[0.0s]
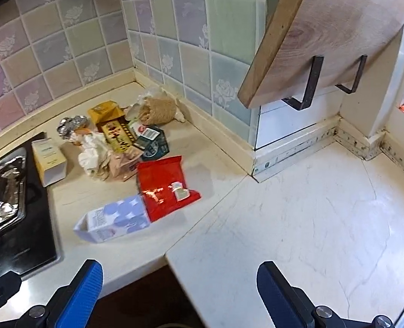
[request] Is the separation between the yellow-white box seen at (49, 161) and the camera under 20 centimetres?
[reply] nope
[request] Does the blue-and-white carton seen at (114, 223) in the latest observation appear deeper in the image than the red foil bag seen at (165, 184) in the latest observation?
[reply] nope
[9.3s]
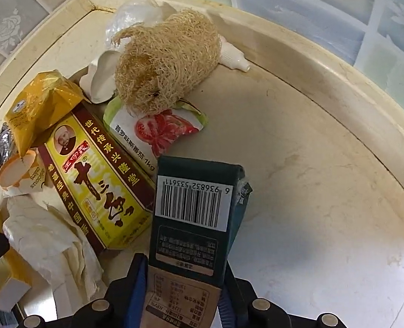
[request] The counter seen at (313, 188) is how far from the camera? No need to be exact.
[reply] Looks like 12 centimetres.
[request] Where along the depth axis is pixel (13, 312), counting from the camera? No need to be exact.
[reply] Depth: 12 centimetres.
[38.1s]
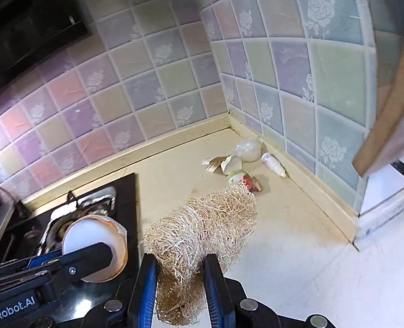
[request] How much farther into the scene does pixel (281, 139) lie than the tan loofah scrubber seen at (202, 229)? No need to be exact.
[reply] About 32 centimetres further away.
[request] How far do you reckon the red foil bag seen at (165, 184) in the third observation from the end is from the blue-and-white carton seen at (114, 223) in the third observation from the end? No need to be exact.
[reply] Around 9 centimetres, point to point.
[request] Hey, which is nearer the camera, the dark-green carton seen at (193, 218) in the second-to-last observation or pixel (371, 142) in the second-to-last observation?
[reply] The dark-green carton seen at (193, 218) in the second-to-last observation sits closer.
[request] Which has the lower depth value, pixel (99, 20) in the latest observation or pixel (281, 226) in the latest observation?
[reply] The nearer one is pixel (281, 226) in the latest observation.
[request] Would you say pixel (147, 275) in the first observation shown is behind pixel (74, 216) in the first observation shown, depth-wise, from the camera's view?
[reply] nope
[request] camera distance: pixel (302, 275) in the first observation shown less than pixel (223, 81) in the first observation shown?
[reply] yep
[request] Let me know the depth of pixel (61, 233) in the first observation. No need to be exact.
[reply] It's about 32 centimetres away.
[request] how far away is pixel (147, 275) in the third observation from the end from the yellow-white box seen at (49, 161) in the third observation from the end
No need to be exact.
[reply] 30 centimetres or so.
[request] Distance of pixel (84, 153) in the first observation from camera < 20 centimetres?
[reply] nope
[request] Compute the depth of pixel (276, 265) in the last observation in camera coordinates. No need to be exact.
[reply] Its depth is about 29 centimetres.
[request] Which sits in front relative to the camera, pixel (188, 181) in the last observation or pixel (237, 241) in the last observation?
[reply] Pixel (237, 241) in the last observation, I think.
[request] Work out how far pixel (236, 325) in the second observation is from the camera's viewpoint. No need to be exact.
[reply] 6 centimetres from the camera.
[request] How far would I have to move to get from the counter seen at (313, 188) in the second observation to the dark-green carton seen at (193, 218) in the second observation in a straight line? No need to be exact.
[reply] Just about 8 centimetres.
